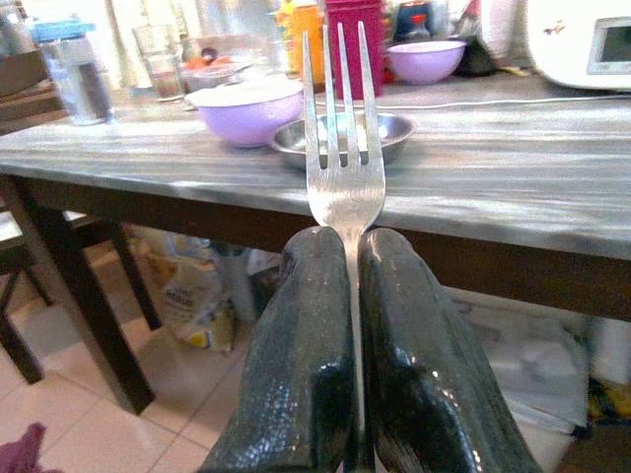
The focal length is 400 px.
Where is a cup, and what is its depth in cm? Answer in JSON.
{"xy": [159, 46], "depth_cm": 80.9}
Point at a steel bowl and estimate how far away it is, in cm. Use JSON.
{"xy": [395, 128], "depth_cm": 43.8}
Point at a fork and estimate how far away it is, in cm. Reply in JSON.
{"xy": [345, 189], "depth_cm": 12.0}
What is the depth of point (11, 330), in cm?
105.0
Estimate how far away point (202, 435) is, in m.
0.941
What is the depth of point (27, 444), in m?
0.943
